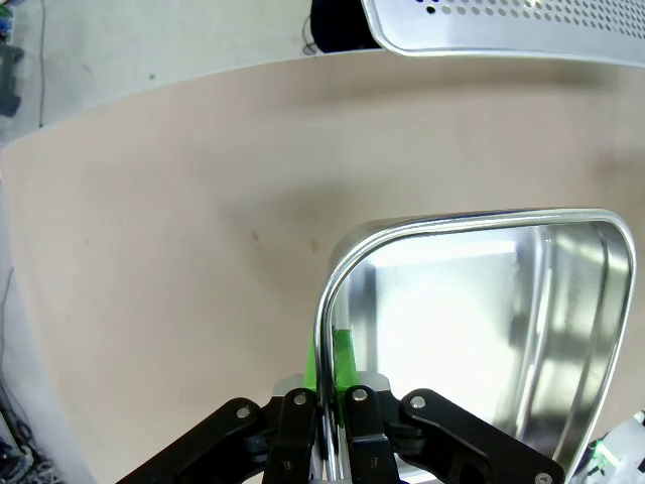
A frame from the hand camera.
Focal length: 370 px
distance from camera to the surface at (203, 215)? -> 0.348 m
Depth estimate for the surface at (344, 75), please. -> 0.341 m
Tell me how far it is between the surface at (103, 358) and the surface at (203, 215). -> 0.210 m
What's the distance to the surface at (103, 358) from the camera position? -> 0.357 m
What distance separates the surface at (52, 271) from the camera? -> 0.341 m
